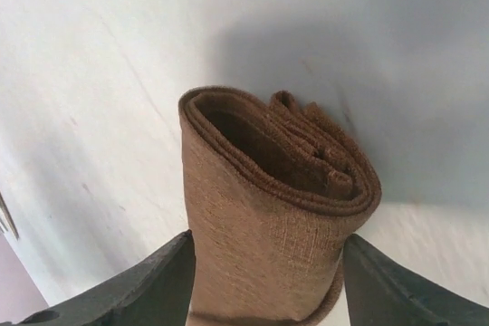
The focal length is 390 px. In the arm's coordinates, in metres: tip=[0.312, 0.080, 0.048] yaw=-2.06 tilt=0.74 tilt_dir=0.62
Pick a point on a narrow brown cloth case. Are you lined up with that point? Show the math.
Narrow brown cloth case: at (256, 244)
Going straight down, the gripper lands at: (268, 239)
Gap right in the image ~ 0.000 m
Gap up in the image ~ 0.002 m
Image right, in the arm's axes = (cos(yaw), sin(yaw)) = (cos(-2.06), sin(-2.06)) = (-0.470, -0.883)
Image up, in the arm's axes = (-sin(yaw), cos(yaw)) = (0.883, -0.470)
Move = gap right * image right + gap up * image up = 0.000 * (-0.470, -0.883) + 0.002 * (0.883, -0.470) = (0.002, -0.001) m
Goal = tip + move = (0.312, 0.080) + (0.002, -0.001) = (0.314, 0.079) m
Distance to move = sqrt(0.002**2 + (-0.001)**2) = 0.002 m
Lined up (within 0.02 m)? 0.002 < 0.02, so yes
